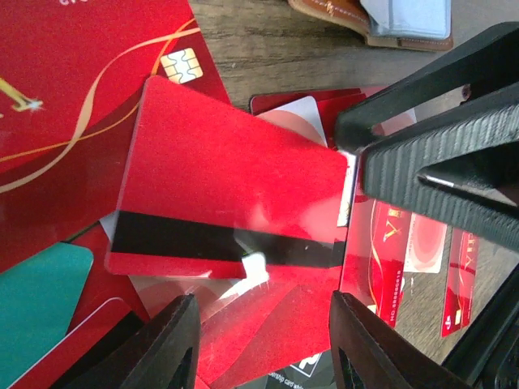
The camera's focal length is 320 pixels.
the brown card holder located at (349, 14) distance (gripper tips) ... 10.2 cm.
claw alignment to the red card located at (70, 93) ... Left by 4.6 cm, up by 6.2 cm.
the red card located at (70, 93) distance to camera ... 7.5 cm.
